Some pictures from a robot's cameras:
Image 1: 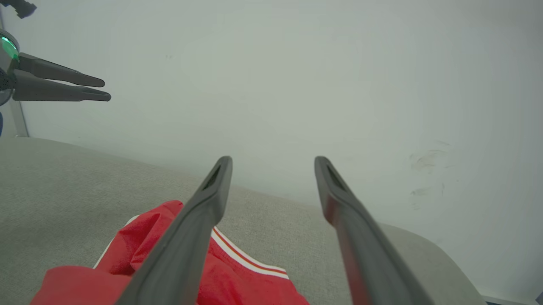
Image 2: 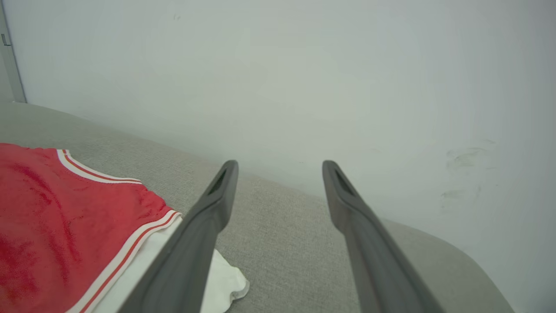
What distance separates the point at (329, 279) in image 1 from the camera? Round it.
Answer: Approx. 0.27m.
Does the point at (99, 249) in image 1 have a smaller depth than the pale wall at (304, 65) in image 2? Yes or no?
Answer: Yes.
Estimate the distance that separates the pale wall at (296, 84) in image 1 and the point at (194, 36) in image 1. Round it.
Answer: Approx. 0.30m.
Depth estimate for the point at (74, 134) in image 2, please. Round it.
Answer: Approx. 0.38m.
